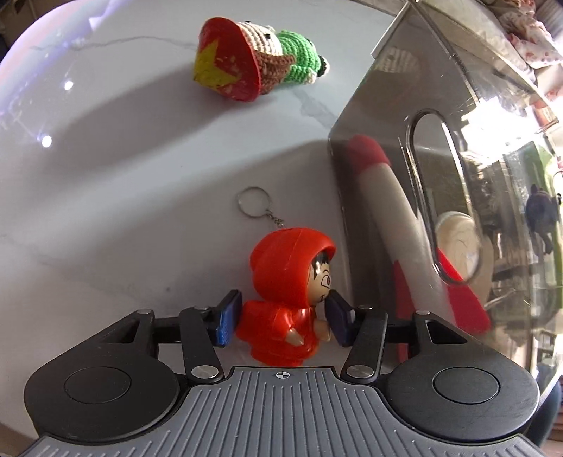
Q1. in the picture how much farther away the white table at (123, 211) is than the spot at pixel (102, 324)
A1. About 22mm

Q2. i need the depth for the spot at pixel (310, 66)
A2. About 201mm

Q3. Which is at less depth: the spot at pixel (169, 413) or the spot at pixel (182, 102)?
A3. The spot at pixel (169, 413)

